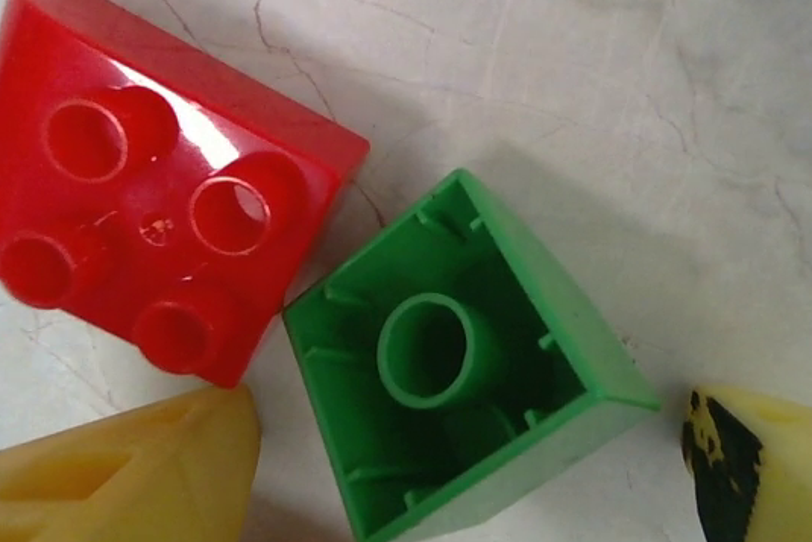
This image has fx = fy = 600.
jaws-to-red lego at x=151, y=173 translation: 0.04 m left; 0.04 m up; 0.01 m back
